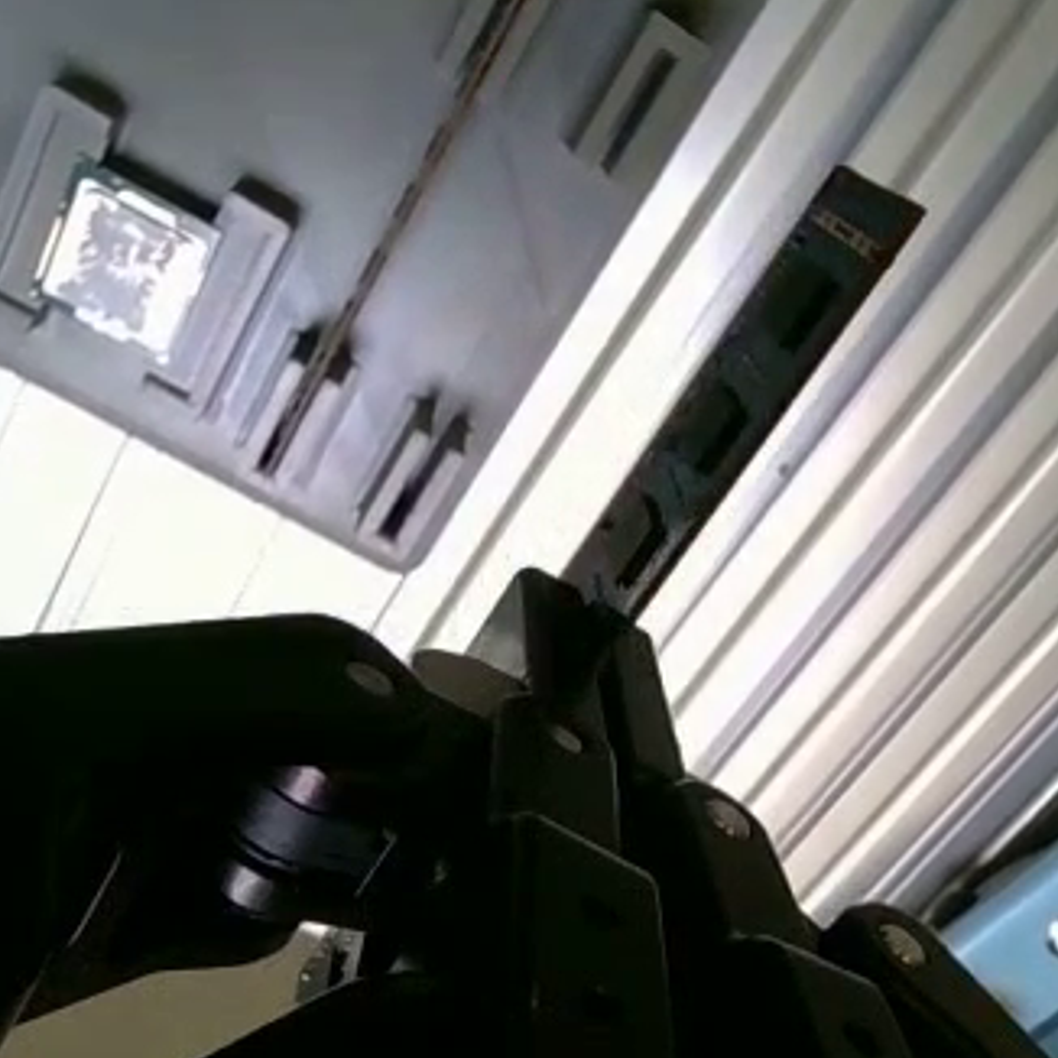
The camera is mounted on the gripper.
Say the depth of the ram seen at [748, 387]. Measure in centimetres. No need to be exact. -> 14
How long does the ram seen at [748, 387] measure from end to end? Measure in centimetres. No need to be exact. -> 5
